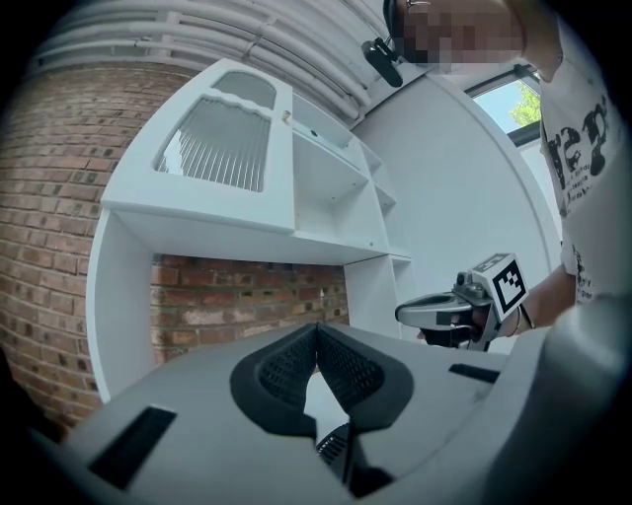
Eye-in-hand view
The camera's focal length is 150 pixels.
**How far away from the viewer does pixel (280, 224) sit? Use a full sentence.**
Pixel (280, 224) appears at a camera distance of 25.3 cm.

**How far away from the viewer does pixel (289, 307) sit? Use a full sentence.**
Pixel (289, 307) appears at a camera distance of 58.3 cm.

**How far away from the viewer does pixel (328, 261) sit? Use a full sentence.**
Pixel (328, 261) appears at a camera distance of 60.0 cm.

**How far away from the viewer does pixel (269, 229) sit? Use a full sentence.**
Pixel (269, 229) appears at a camera distance of 24.9 cm.

